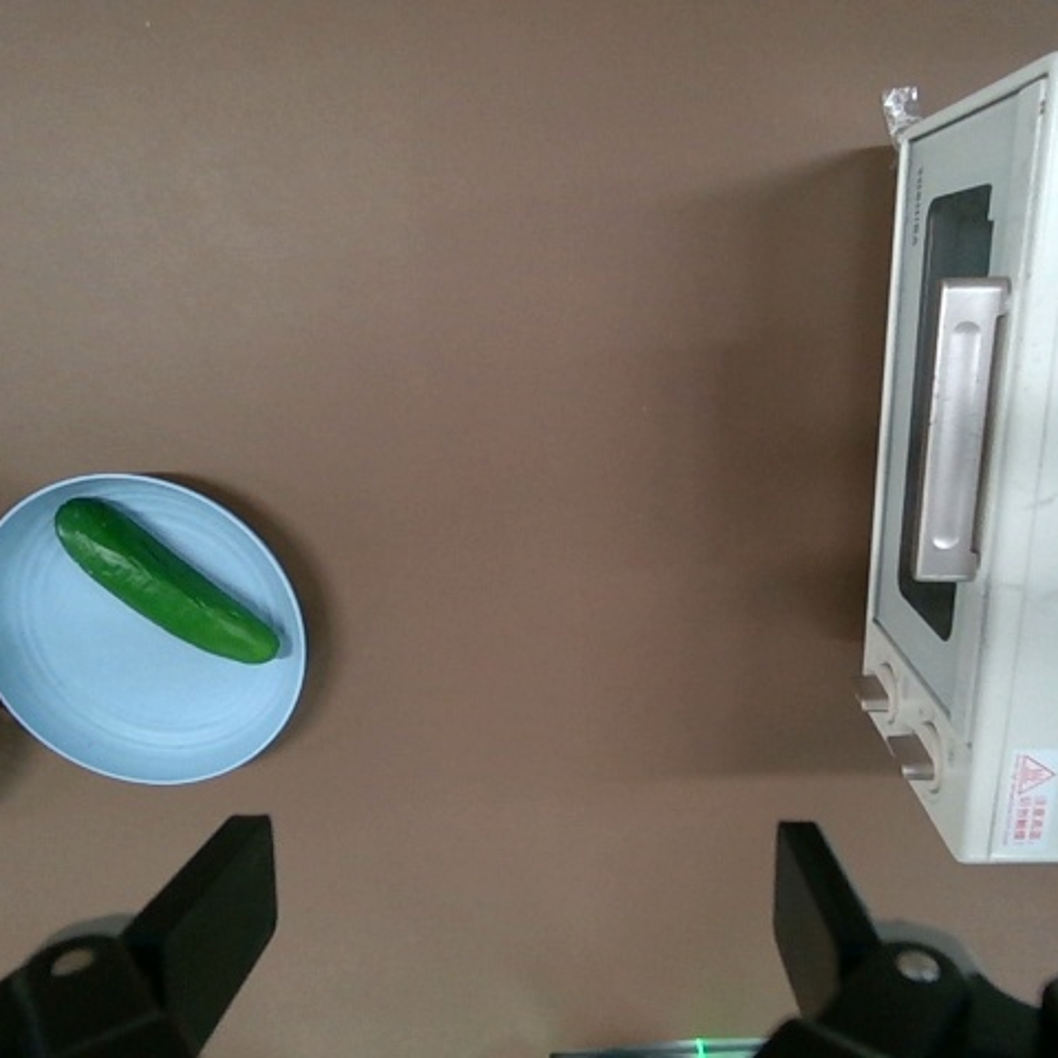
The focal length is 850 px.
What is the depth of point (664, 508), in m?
0.573
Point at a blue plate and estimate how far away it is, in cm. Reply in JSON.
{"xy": [126, 699], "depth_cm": 60.1}
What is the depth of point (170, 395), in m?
0.549
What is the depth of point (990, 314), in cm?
35.3
